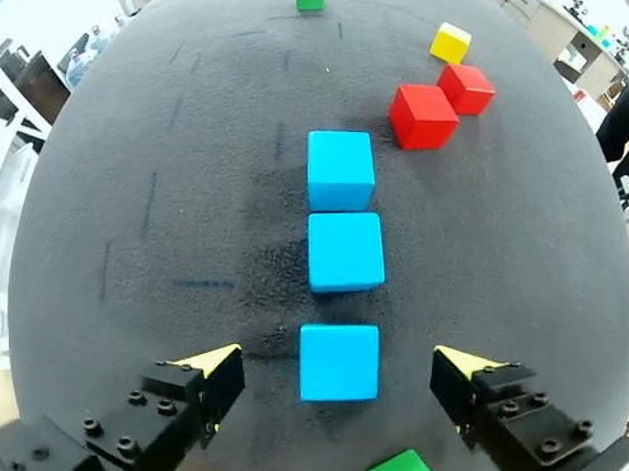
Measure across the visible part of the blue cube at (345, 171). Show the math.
Physical span: about 3.0 cm
Opposite edges: (308, 171), (372, 171)
Apparent span = 372 - 308 = 64 px
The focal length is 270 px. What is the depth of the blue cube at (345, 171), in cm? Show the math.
Depth = focal length * physical span / apparent span = 270 * 3.0 / 64 = 12.7 cm
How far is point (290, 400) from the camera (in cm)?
12.0
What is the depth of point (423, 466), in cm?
9.9
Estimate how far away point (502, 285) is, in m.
0.14
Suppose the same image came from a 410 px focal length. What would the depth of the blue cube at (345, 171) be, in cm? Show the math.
Depth = focal length * physical span / apparent span = 410 * 3.0 / 64 = 19.2 cm
